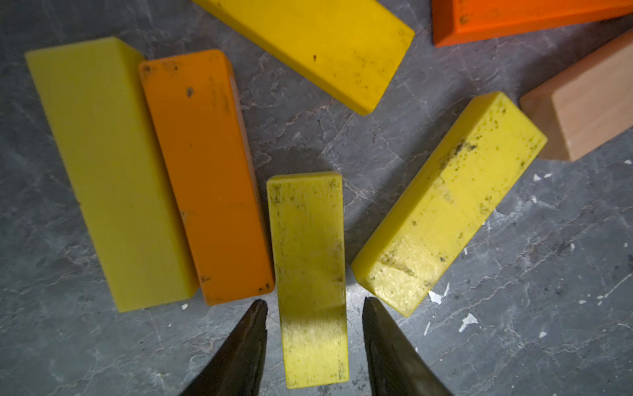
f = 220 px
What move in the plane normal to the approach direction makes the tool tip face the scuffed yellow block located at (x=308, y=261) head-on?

Centering the claw on the scuffed yellow block means moving it 0.3 cm to the left and 2.3 cm up.

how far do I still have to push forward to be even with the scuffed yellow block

The approach depth from the fingertips to the scuffed yellow block is about 0.6 cm.

